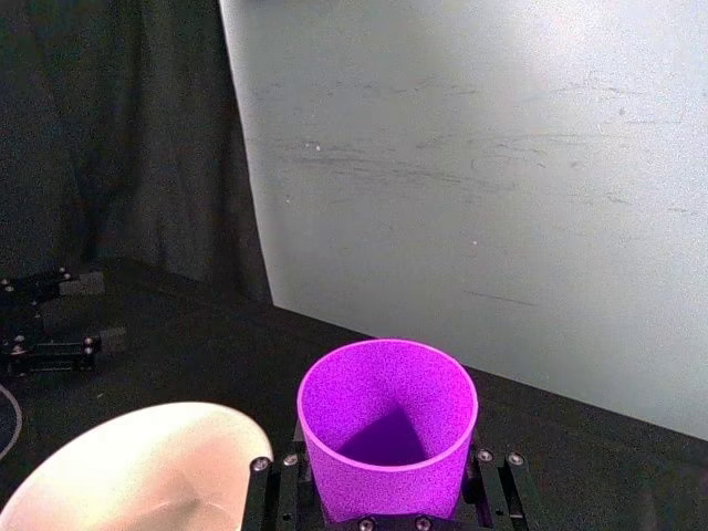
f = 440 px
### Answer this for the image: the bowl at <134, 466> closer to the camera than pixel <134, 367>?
yep

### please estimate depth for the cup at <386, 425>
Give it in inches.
Around 6.3 in.

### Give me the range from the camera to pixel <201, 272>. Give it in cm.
It's about 93.7 cm away.

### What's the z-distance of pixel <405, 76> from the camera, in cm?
About 70.6 cm.

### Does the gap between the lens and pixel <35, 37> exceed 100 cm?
nope

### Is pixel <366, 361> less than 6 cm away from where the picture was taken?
nope

